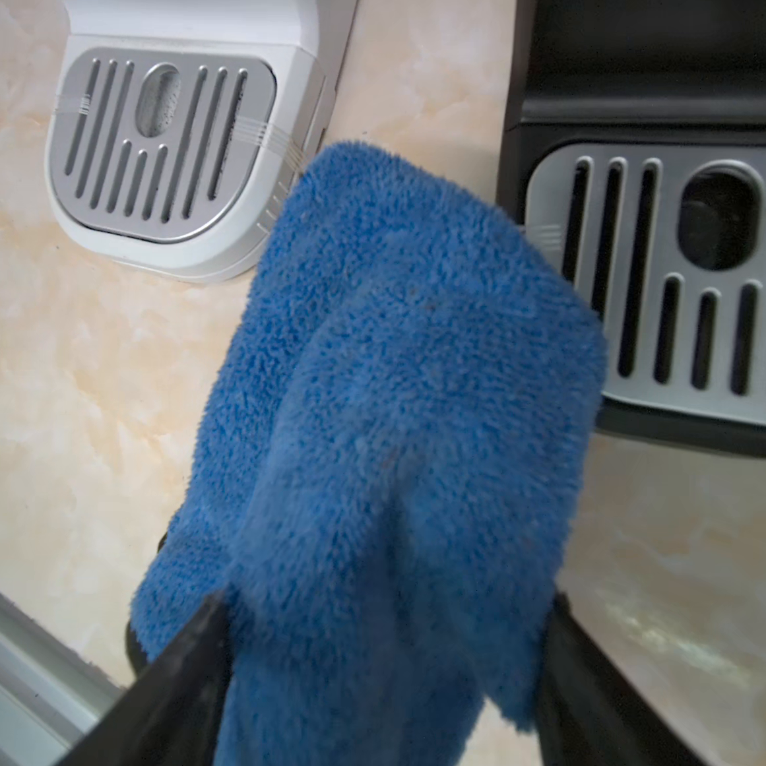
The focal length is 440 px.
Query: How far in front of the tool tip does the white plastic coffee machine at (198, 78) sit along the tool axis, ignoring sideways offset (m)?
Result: ~0.132 m
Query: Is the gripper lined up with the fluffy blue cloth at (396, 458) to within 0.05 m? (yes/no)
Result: yes
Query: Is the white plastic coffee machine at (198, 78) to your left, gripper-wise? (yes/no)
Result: yes
